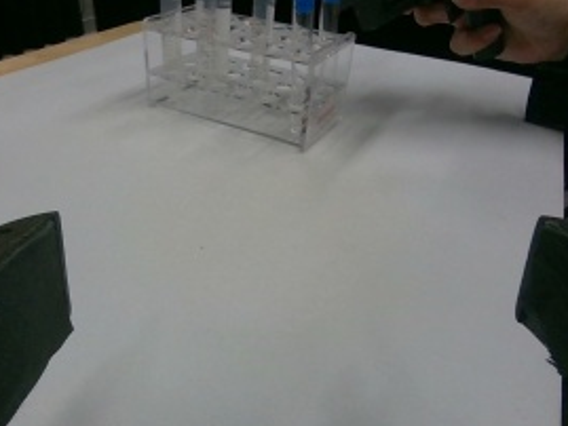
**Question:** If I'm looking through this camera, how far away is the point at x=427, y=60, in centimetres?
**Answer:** 58.4

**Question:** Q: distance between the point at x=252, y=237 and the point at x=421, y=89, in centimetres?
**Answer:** 31.5

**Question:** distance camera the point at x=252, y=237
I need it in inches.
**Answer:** 10.4

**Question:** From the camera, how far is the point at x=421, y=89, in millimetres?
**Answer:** 492

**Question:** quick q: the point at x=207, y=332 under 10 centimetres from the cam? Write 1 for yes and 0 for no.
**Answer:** 0

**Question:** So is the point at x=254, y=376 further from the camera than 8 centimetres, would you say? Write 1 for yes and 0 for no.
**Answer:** 1

